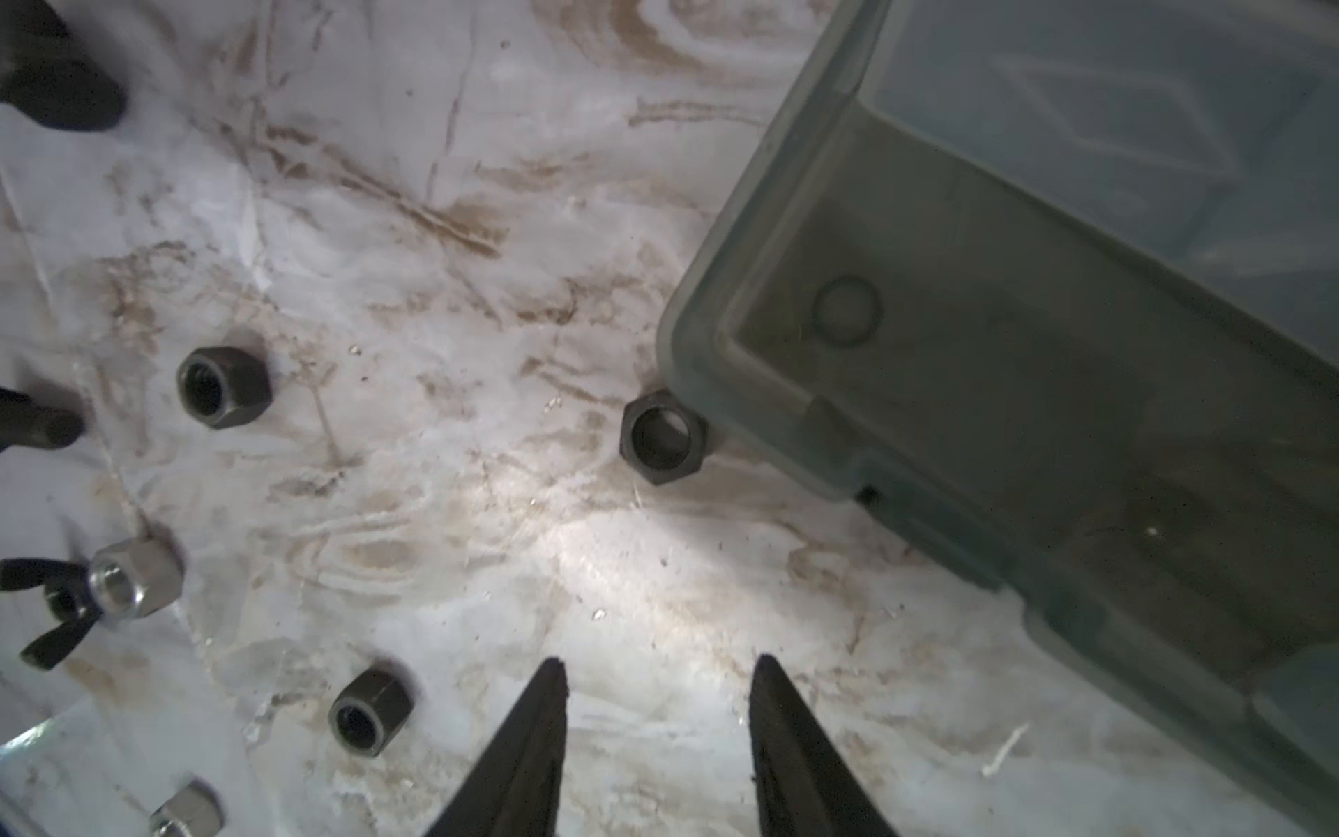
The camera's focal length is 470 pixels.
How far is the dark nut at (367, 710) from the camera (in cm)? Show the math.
Real span ≈ 2.1 cm
Edges: (343, 690), (395, 733)
Apparent span = √((395 - 343)² + (733 - 690)²) = 67 px
Distance from the camera = focal length × real span / apparent span = 470 × 2.1 / 67 = 14.7 cm
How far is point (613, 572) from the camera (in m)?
0.135
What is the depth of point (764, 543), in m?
0.124
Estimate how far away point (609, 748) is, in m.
0.145
